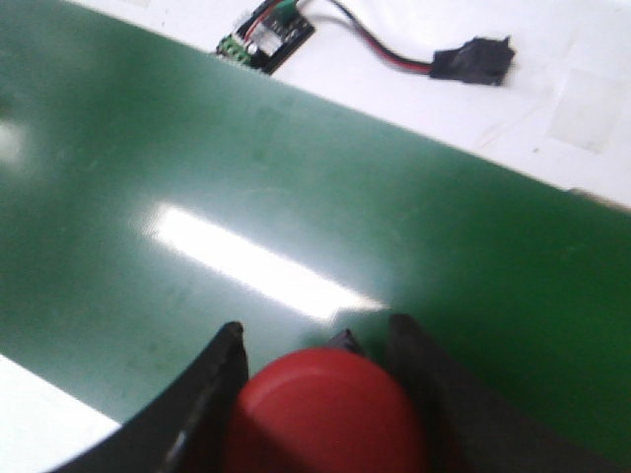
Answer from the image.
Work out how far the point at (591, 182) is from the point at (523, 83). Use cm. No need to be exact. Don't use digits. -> six centimetres
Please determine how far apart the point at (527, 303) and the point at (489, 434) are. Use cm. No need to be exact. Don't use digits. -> twelve centimetres
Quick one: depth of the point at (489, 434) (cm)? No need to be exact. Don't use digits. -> seven centimetres
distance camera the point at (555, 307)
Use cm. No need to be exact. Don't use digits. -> seventeen centimetres
